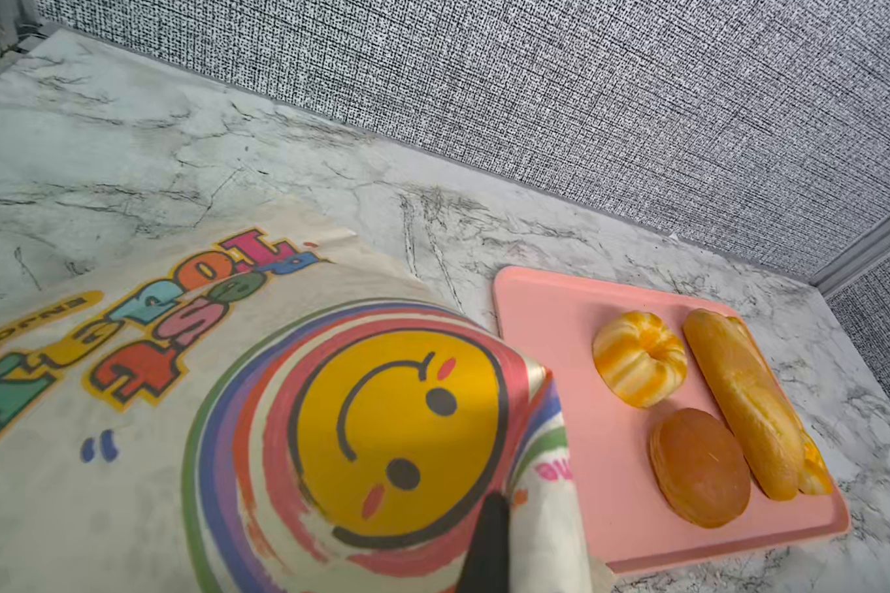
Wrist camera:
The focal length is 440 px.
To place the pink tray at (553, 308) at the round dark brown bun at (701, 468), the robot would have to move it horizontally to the right in the image.
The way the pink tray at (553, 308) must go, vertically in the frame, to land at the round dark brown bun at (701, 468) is down.
